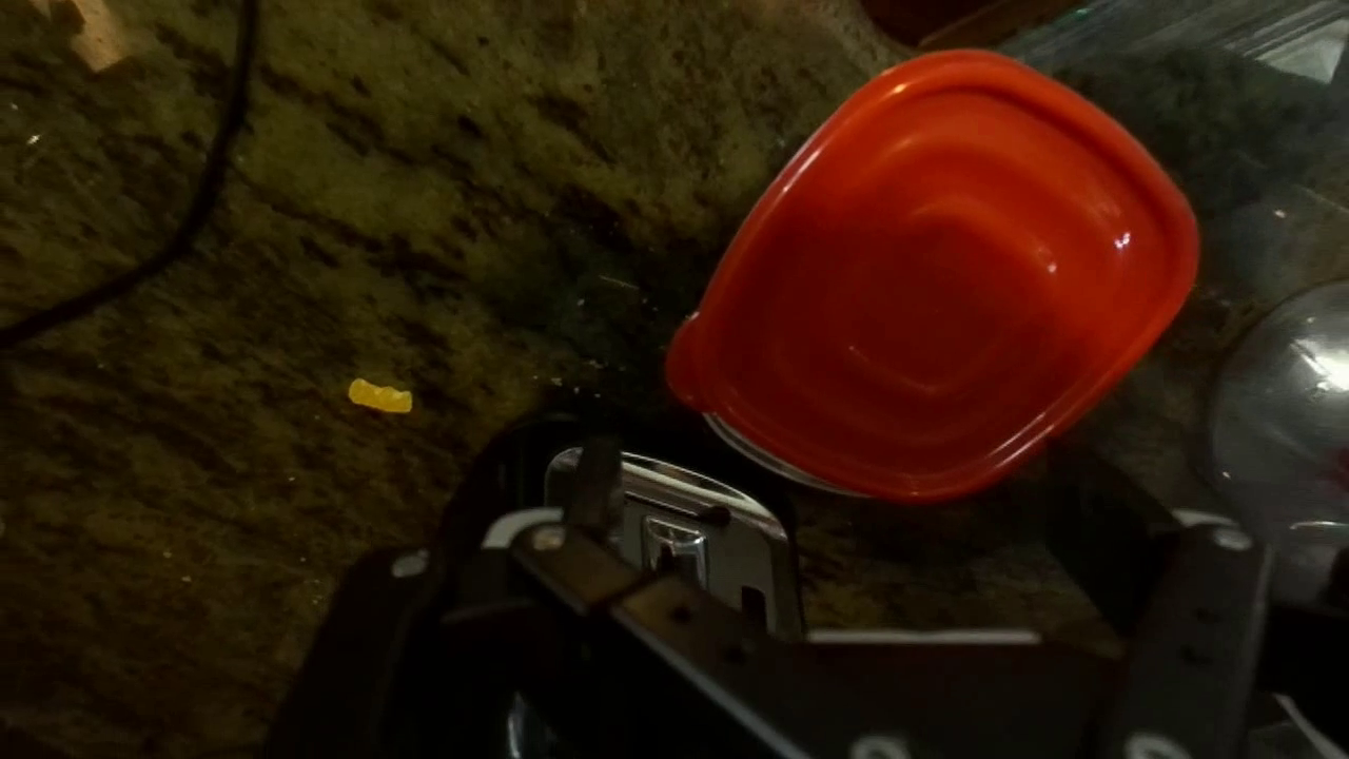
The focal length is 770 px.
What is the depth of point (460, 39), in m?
0.295
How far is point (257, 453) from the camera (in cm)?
39.9
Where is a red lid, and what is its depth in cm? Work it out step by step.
Position in the image: (953, 280)
Edge pixels: (808, 472), (1084, 99)
Apparent span = sqrt((1084 - 808)**2 + (472 - 99)**2) = 464 px
Actual span ~ 15.6 cm
Depth = focal length * actual span / apparent span = 770 * 15.6 / 464 = 25.9 cm
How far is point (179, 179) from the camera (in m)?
0.316
